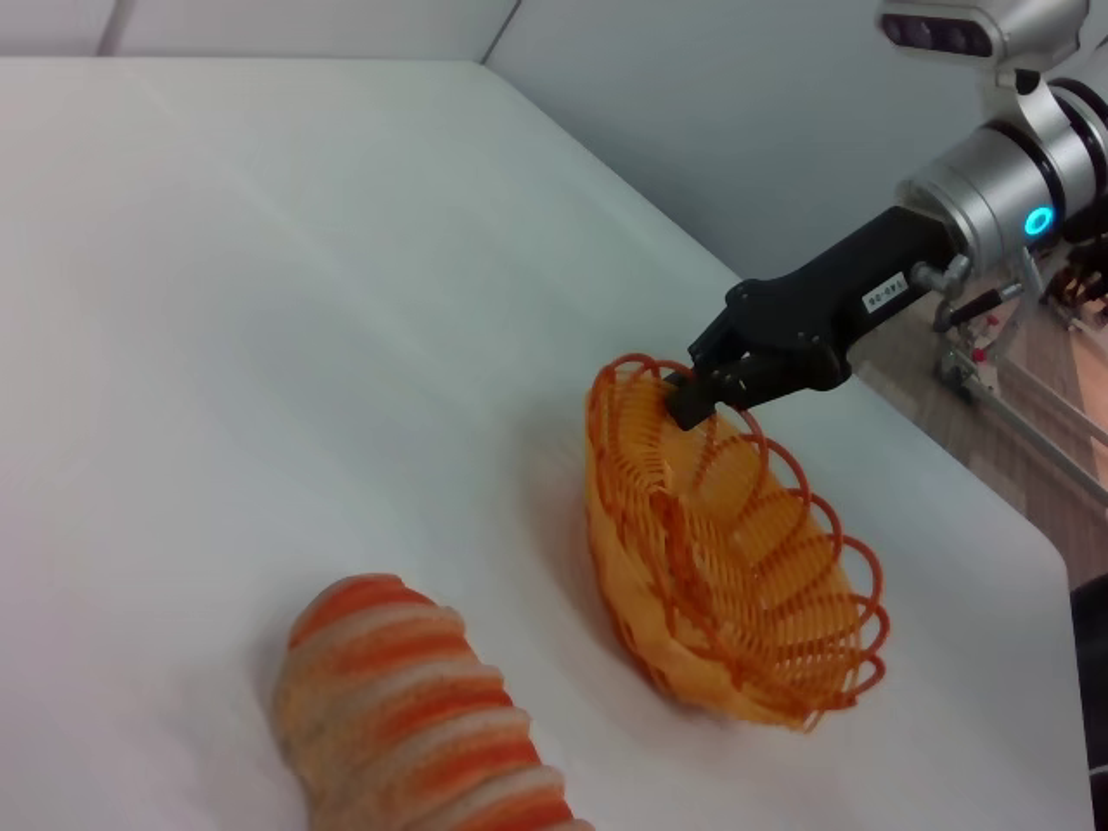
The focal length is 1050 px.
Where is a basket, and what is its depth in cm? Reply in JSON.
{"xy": [733, 601], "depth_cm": 42.6}
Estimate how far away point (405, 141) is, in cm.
61.5
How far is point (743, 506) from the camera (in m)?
0.462
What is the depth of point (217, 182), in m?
0.462
